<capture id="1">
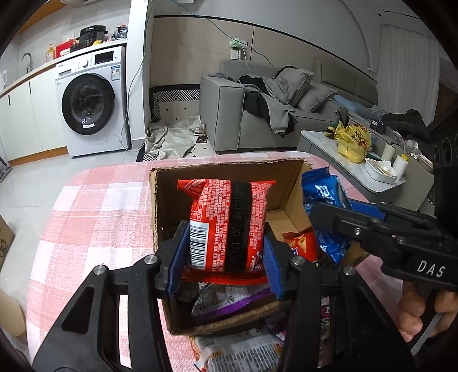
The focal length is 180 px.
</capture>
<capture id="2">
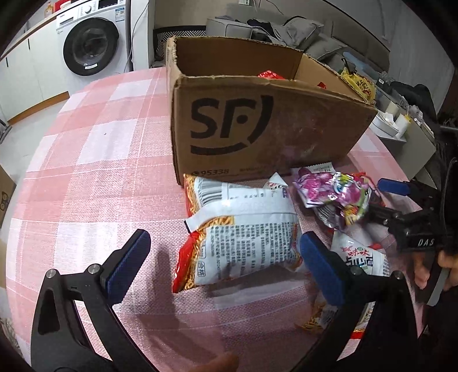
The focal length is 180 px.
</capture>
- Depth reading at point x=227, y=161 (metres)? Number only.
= 0.19
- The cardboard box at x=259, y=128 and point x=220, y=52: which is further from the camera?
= point x=220, y=52
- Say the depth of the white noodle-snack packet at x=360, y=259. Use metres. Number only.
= 0.13
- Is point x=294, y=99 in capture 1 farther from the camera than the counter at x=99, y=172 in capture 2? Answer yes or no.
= Yes.
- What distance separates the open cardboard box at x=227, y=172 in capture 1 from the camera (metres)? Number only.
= 0.29
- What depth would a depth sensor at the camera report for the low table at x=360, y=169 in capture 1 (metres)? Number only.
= 1.02
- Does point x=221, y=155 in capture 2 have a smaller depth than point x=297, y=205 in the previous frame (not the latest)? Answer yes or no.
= Yes.
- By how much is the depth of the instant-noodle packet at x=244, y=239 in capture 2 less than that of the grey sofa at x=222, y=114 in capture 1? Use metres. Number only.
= 1.29
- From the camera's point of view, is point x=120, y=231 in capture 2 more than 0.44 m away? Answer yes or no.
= No.
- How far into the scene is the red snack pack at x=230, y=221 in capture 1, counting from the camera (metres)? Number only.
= 0.11
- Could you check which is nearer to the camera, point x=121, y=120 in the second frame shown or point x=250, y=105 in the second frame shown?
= point x=250, y=105 in the second frame shown
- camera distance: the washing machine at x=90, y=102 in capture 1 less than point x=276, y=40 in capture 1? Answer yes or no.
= Yes.
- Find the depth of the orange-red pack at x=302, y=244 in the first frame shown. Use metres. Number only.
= 0.26
